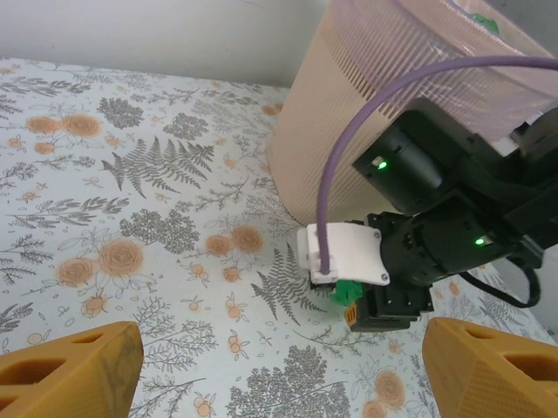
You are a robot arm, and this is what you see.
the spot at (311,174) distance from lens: 432 millimetres
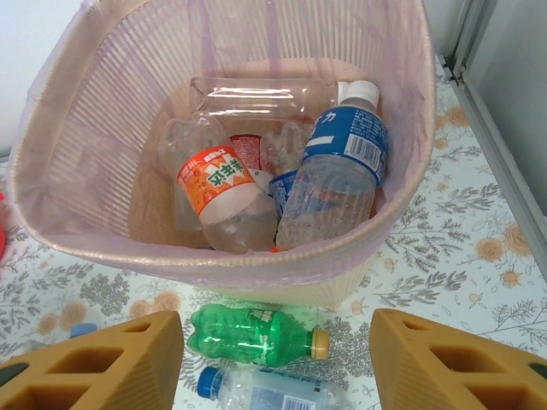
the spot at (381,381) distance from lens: 86 millimetres
